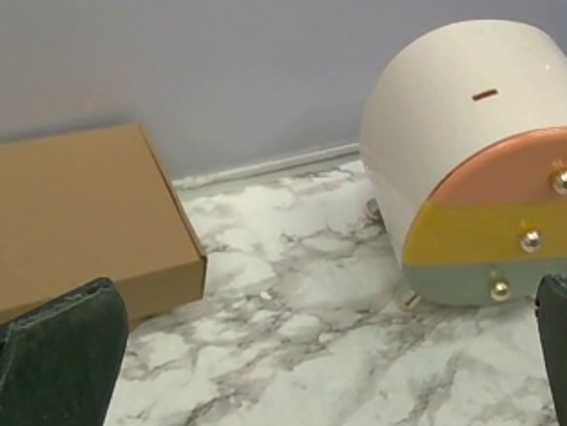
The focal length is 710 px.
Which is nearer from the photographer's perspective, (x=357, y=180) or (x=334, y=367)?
(x=334, y=367)

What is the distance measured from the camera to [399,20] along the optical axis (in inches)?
30.96

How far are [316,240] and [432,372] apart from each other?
190 millimetres

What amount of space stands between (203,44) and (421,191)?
0.260m

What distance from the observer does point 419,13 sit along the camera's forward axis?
792 mm

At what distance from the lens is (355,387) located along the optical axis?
66.0 cm

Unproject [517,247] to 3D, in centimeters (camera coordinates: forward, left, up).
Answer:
(64.9, -22.0, -3.2)

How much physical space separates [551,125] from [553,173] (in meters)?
0.048

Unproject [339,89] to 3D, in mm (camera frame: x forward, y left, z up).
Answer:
(825, -66, 144)

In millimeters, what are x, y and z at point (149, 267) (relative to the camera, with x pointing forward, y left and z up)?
(602, 109, -45)

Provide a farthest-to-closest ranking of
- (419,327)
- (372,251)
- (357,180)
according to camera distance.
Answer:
1. (357,180)
2. (372,251)
3. (419,327)

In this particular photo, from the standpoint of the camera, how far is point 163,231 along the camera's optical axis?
0.629 meters

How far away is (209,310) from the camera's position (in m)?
0.696

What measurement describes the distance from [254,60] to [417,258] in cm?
26.8

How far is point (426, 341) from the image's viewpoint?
704 millimetres

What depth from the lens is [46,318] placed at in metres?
0.119

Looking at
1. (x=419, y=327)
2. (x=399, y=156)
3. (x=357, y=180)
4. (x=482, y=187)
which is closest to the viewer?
(x=482, y=187)

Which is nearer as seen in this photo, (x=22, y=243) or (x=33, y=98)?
(x=22, y=243)

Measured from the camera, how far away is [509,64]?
2.001ft

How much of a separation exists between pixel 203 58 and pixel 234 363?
29.4 centimetres

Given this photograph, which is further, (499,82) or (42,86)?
(42,86)

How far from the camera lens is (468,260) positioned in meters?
0.651

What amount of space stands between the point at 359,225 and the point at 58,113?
1.092 ft
